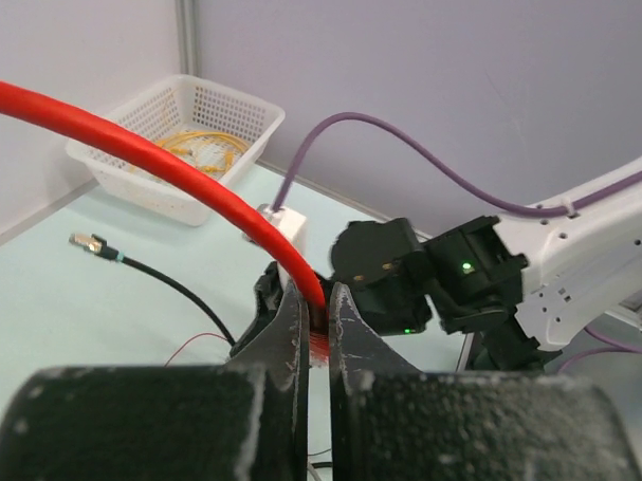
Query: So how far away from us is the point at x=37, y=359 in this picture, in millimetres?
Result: about 528 mm
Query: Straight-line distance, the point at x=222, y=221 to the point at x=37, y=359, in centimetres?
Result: about 34.5 cm
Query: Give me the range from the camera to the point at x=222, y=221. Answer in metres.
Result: about 0.749 m
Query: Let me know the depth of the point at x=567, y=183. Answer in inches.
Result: about 27.7 in
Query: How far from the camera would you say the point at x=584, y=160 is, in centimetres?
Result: about 66.9 cm
